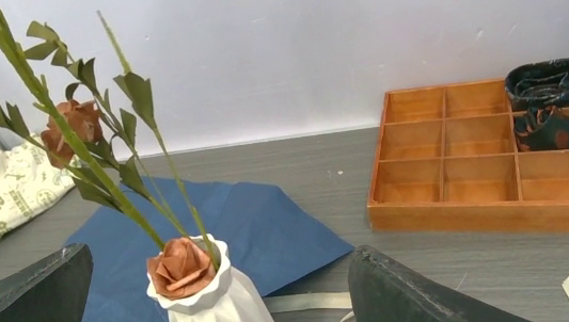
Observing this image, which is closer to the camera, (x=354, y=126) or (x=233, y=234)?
(x=233, y=234)

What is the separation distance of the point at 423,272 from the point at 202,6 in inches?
20.05

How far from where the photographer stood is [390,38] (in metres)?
0.736

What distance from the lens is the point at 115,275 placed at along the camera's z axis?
0.694m

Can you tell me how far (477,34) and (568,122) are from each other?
18.5 centimetres

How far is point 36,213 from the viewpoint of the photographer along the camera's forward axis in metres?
0.873

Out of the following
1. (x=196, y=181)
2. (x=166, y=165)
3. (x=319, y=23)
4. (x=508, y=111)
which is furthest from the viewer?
(x=166, y=165)

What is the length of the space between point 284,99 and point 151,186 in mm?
295

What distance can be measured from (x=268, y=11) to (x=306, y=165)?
9.87 inches

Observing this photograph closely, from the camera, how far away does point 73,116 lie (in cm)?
33.6

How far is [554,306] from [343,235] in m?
0.250

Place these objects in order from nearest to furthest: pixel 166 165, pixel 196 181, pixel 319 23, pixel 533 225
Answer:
pixel 533 225 < pixel 319 23 < pixel 196 181 < pixel 166 165

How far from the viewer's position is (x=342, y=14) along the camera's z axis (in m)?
0.722

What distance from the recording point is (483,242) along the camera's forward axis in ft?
1.909

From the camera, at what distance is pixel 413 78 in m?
0.774

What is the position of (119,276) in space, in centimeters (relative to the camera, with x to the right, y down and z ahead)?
(-26.0, 18.2, 69.0)

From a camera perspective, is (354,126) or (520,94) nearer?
(520,94)

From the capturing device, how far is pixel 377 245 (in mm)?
619

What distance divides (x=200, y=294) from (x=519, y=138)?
47.2 cm

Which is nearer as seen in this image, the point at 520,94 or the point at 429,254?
the point at 429,254

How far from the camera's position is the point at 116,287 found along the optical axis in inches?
26.43

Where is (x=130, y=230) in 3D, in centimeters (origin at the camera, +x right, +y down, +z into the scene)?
(-26.6, 12.0, 76.7)

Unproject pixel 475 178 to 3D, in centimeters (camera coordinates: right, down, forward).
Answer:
(25.0, 2.5, 64.8)
